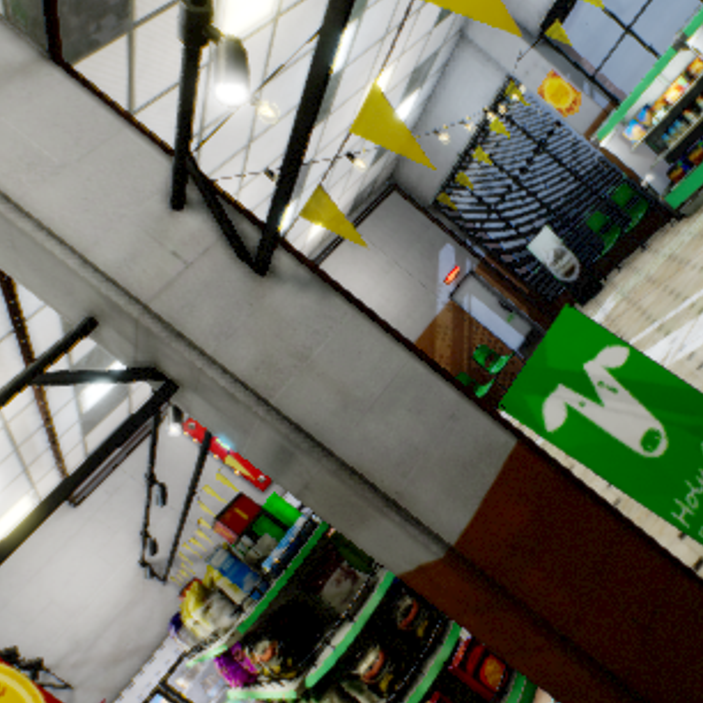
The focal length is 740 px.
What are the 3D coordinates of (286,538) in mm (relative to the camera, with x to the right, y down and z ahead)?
(-417, 1310, 5185)

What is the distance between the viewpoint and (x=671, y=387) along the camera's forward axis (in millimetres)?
3906

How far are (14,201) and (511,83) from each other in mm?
11360

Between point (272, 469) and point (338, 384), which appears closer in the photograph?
point (338, 384)

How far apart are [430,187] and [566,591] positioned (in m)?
14.1

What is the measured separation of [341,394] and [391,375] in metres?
0.25

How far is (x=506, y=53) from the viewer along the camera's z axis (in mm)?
12536

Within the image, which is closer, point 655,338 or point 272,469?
point 272,469

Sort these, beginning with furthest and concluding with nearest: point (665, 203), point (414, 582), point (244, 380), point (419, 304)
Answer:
point (419, 304), point (665, 203), point (414, 582), point (244, 380)

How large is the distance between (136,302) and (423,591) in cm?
182

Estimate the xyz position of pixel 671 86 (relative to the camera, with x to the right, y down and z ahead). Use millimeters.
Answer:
(4842, -3973, 10570)

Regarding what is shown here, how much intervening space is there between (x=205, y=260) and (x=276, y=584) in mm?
2567

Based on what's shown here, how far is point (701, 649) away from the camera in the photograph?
306cm

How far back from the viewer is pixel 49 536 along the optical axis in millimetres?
12184

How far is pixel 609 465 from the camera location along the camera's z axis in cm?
362

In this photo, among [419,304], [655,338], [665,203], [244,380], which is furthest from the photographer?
[419,304]

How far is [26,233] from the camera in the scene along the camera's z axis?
315 cm

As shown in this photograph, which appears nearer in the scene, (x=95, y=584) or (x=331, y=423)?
(x=331, y=423)

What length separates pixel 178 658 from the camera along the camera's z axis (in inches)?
434

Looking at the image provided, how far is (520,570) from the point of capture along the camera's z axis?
9.86ft

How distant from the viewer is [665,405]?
3842 millimetres

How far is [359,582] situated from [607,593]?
7.82ft

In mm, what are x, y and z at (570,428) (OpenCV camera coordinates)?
(1161, 407, 3701)
